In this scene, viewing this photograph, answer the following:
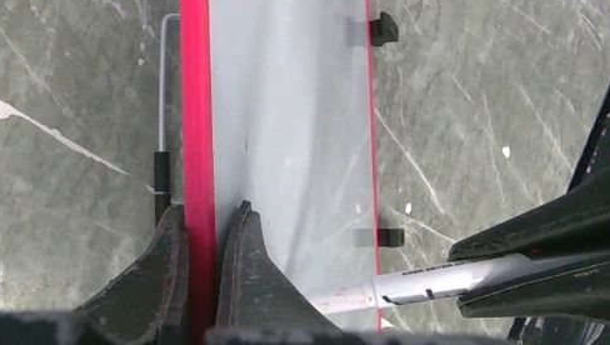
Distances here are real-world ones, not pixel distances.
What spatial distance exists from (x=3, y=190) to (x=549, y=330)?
1.441ft

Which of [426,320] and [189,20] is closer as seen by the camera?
[189,20]

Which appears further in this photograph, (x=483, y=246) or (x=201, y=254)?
(x=483, y=246)

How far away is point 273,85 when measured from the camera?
18.6cm

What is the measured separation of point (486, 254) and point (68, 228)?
0.26 m

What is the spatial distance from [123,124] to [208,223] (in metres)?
0.24

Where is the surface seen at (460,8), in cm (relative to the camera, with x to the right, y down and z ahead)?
(12.6, -13.5, 45.6)

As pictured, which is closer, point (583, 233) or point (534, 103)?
point (583, 233)

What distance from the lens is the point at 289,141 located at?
210 millimetres

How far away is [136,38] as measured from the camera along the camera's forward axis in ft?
1.13

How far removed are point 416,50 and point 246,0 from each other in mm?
297

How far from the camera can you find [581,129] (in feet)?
1.66

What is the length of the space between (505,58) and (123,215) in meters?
0.34

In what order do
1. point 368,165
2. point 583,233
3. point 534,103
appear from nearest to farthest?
1. point 583,233
2. point 368,165
3. point 534,103

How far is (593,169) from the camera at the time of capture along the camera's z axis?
1.669 feet

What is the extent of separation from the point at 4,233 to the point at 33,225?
0.02 metres

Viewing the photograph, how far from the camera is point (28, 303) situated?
1.029 feet

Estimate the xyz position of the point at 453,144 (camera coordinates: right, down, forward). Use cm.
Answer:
(11.7, -2.3, 44.8)

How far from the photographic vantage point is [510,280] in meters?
0.16

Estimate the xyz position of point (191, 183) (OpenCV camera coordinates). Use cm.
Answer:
(-2.7, 0.2, 12.5)

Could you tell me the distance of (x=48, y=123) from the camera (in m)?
0.32

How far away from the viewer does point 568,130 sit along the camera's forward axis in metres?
0.50

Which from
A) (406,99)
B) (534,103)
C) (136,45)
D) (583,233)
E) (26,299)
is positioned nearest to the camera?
(583,233)
